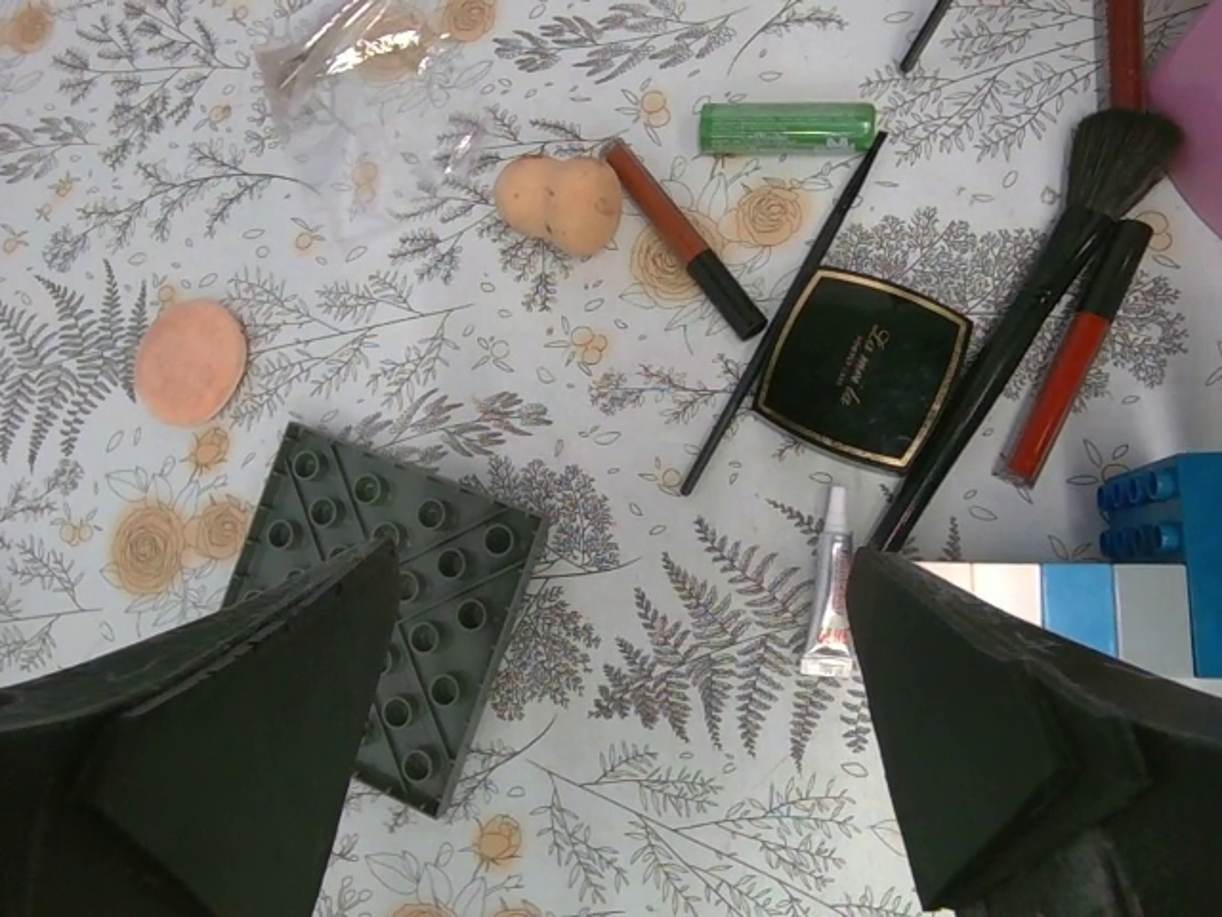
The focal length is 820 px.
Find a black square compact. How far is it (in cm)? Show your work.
Location: (865, 363)
Edge pixels: (779, 332), (944, 402)
Apparent span = sqrt((944 - 779)**2 + (402 - 332)**2) = 179 px
Real span ~ 6.5 cm
Distance from the camera = focal length * real span / apparent span = 820 * 6.5 / 179 = 29.8 cm
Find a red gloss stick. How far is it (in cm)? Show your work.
Location: (1117, 258)
Edge pixels: (1019, 481), (1136, 222)
Apparent span = sqrt((1136 - 1019)**2 + (481 - 222)**2) = 284 px
Real span ~ 10.2 cm
Distance from the camera = focal length * real span / apparent span = 820 * 10.2 / 284 = 29.5 cm
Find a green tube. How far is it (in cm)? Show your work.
Location: (741, 125)
Edge pixels: (699, 128), (875, 128)
Apparent span = 875 - 699 = 176 px
Real span ~ 6.8 cm
Distance from the camera = focal length * real span / apparent span = 820 * 6.8 / 176 = 31.7 cm
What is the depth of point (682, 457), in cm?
33.1
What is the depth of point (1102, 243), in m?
0.30
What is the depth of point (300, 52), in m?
0.40
